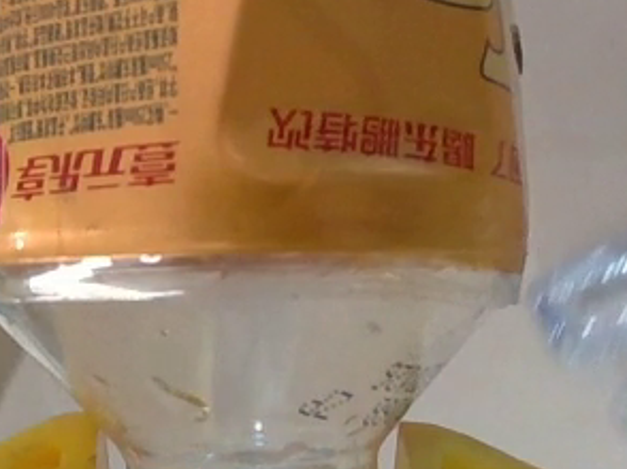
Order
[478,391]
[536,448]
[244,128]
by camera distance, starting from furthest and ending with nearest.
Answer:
1. [478,391]
2. [536,448]
3. [244,128]

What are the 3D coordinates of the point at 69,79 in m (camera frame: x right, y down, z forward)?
(-0.021, -0.013, 0.070)

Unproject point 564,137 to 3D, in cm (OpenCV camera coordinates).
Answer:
(15.1, -6.0, 51.7)

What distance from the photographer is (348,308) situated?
72 millimetres

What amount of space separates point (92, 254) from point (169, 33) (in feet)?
0.064

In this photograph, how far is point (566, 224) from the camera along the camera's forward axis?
19.51 inches

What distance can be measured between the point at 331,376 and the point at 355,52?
2.8 cm

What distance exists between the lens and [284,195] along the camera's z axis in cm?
6.8

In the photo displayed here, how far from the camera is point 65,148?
7.0cm

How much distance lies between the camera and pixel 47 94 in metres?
0.071

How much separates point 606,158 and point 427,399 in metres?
0.174

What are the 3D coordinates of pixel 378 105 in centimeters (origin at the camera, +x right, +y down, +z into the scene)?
(0.5, -1.1, 7.2)

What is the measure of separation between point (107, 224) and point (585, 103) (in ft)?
1.617

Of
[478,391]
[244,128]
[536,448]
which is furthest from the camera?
[478,391]

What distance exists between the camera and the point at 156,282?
68mm

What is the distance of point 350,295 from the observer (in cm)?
7.2

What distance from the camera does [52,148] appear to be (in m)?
0.071

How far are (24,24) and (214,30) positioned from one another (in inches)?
0.74

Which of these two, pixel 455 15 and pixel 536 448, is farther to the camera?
pixel 536 448

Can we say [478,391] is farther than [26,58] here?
Yes

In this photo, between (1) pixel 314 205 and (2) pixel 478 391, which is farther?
(2) pixel 478 391

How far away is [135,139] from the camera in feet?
0.222

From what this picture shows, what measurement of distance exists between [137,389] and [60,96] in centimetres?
2.6
